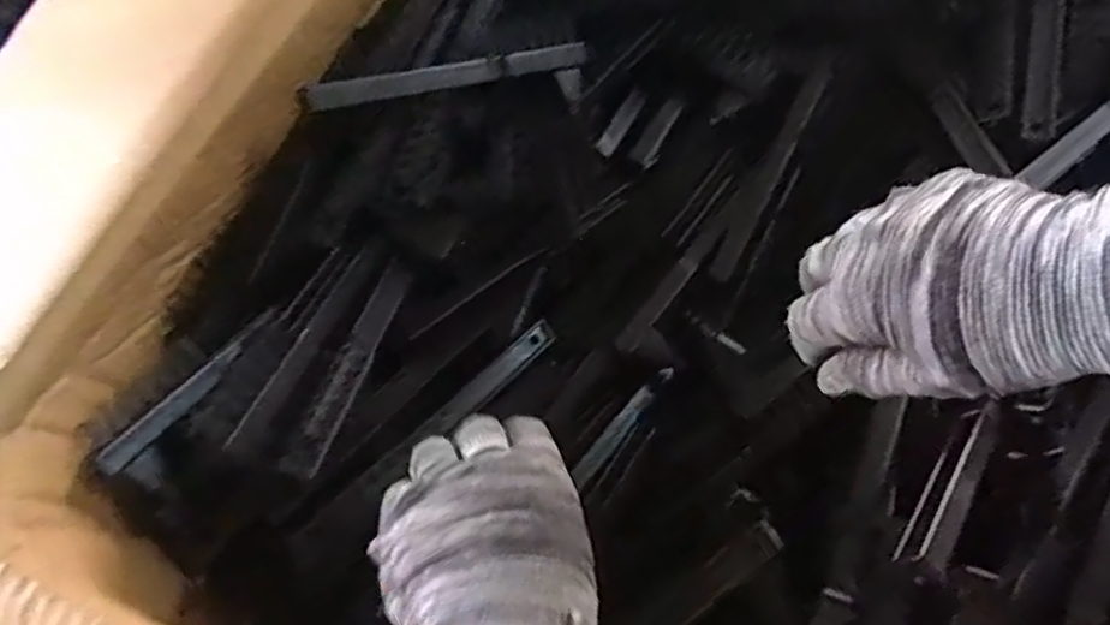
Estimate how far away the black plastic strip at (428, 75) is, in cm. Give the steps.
Edge pixels: (303, 99), (588, 52)
True span ≈ 17.1 cm
Span in pixels = √((588 - 303)² + (99 - 52)²) = 289 px
Focal length ≈ 760 px
Distance = focal length × true span / span in pixels = 760 × 17.1 / 289 = 45.0 cm
